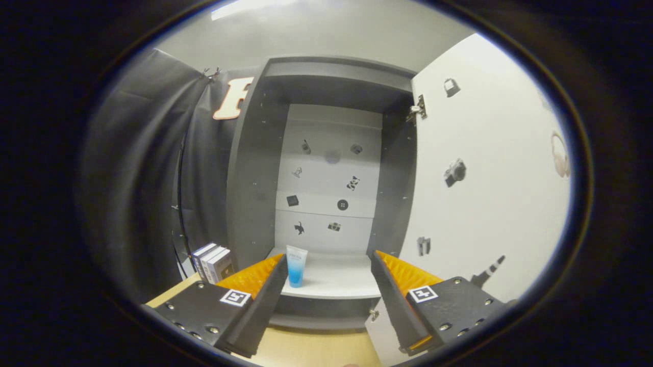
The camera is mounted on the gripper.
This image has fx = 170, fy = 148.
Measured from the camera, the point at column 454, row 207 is 7.5in away.
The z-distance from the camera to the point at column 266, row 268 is 4.4in.
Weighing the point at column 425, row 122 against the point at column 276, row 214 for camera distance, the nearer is the point at column 425, row 122.
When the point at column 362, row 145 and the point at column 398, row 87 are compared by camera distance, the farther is the point at column 362, row 145.
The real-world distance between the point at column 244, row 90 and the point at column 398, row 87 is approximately 25.9in.
